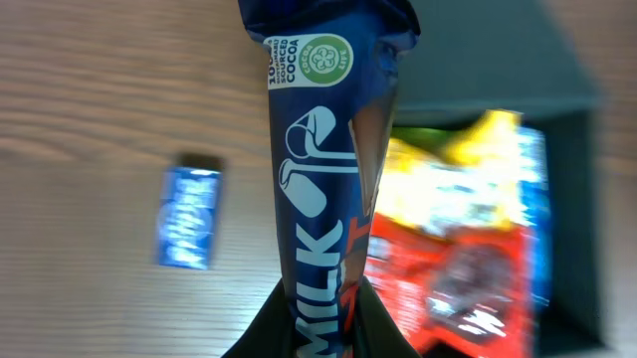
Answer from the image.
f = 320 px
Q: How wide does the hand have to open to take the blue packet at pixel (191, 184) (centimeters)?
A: 4.1 cm
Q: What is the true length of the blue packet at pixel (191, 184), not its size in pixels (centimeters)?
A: Roughly 7.6 cm at its longest.
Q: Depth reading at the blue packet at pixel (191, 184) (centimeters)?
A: The depth is 24.3 cm.
